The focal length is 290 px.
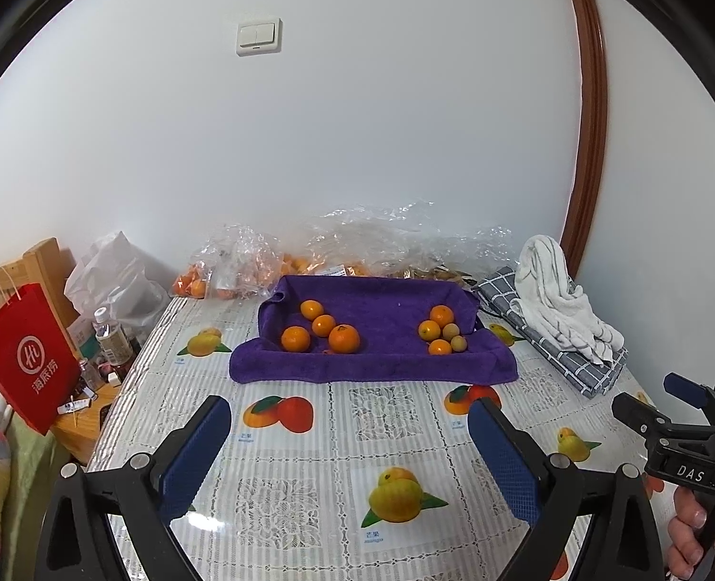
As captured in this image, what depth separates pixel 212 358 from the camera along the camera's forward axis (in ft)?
1.230

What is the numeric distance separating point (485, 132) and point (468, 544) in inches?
27.73

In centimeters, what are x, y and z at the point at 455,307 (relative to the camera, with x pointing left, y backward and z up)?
(-17.4, -50.2, -2.9)

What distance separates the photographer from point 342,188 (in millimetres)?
575

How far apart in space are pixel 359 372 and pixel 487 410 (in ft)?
0.889

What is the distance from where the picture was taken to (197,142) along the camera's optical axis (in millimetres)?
486

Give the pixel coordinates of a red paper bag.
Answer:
(26, 357)

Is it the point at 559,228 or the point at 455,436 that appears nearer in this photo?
the point at 455,436

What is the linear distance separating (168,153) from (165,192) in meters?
0.089

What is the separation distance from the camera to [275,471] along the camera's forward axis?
0.800ft

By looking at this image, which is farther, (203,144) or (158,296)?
(158,296)

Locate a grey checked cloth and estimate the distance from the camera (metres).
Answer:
(559,355), 0.382 metres

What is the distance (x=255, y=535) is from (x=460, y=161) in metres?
0.702

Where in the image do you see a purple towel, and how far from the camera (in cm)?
(383, 362), 35.5 cm

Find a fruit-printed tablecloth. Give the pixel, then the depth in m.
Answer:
(388, 438), 0.291 m

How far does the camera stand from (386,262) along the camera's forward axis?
1.803ft

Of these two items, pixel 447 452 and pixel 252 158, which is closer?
pixel 447 452

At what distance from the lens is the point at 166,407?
0.288 meters

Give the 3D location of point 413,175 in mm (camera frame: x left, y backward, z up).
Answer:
(-116, -573, 243)

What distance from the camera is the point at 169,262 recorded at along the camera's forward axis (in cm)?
60.4

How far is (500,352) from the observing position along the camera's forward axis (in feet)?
1.208
